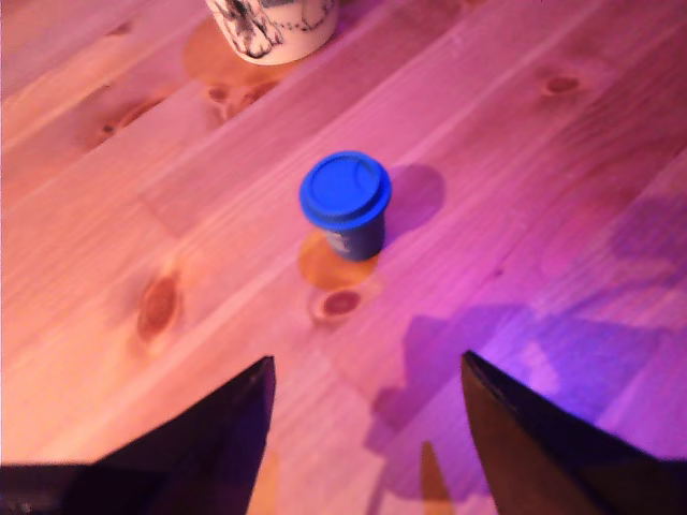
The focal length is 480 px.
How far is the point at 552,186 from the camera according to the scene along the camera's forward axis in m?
0.223

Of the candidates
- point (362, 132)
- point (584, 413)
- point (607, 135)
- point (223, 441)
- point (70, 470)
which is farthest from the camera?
point (362, 132)

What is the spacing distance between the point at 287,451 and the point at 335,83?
205mm

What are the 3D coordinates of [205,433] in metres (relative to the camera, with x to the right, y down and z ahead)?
(-0.025, 0.031, 0.087)

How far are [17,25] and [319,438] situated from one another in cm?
42.2

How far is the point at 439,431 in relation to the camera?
0.179m

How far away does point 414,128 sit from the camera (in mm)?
257

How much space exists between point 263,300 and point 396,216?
0.243 ft

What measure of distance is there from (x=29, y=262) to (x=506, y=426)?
26.1 centimetres

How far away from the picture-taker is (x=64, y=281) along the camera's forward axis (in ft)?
0.814

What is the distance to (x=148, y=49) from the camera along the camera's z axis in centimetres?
33.9

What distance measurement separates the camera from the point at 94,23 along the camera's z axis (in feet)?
1.214

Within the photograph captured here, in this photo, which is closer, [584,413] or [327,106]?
[584,413]

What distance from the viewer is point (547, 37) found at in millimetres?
272

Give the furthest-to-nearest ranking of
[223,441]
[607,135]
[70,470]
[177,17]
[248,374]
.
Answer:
[177,17] → [607,135] → [248,374] → [223,441] → [70,470]

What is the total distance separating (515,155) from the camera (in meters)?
0.236

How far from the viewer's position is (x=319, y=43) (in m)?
0.302

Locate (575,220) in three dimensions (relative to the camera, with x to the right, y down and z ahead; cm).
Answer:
(10.0, -1.8, 21.2)

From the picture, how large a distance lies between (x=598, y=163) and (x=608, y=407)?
0.112 metres

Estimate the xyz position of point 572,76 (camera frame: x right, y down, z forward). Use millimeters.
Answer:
(118, -97, 254)

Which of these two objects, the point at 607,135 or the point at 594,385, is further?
the point at 607,135

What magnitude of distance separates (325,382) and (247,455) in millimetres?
93
